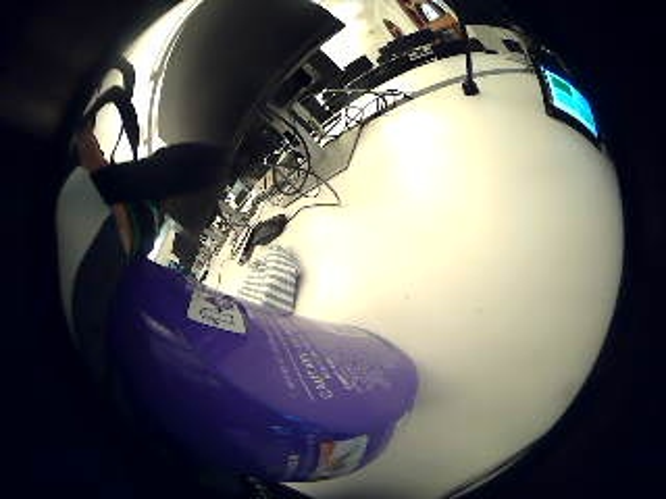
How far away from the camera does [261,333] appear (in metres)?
0.05

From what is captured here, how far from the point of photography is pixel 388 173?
20.4 centimetres

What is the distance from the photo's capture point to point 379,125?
31.1 centimetres

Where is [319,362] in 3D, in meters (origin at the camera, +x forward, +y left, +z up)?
(0.052, 0.007, -0.049)

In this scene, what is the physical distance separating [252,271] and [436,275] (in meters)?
0.22

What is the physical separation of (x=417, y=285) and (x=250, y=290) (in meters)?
0.19

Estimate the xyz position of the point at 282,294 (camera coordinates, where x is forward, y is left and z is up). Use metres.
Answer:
(0.180, 0.068, -0.066)

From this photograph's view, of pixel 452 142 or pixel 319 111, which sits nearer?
pixel 452 142

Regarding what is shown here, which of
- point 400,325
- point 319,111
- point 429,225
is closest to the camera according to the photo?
point 400,325

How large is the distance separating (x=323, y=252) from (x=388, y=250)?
0.311 ft

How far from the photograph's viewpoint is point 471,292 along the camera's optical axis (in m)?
0.08

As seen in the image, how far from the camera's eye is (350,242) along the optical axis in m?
0.19

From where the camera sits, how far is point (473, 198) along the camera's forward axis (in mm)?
107

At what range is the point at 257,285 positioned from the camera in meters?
0.18

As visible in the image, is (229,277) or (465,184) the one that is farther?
(229,277)

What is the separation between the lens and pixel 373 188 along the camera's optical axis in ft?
0.69

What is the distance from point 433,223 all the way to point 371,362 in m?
0.12

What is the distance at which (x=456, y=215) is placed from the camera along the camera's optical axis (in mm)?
113

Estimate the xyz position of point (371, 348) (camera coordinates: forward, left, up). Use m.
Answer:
(0.077, -0.019, -0.061)

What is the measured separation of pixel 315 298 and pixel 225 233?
101.5 centimetres

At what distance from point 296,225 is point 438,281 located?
0.27 metres

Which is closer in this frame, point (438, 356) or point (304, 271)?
point (438, 356)

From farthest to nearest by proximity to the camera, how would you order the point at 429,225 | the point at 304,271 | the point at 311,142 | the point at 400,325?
the point at 311,142
the point at 304,271
the point at 429,225
the point at 400,325
